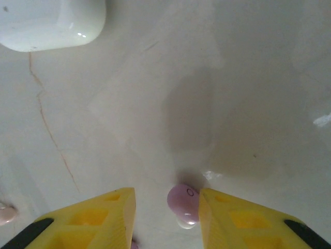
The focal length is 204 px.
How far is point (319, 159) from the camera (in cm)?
8.2
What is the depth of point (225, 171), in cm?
10.0
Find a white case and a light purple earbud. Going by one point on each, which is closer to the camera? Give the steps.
White case: pixel (51, 23), depth ~ 7.7 cm
Light purple earbud: pixel (184, 204), depth ~ 9.8 cm
Comparison: 7.7 < 9.8
Closer to the camera: white case
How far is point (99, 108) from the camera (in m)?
0.11
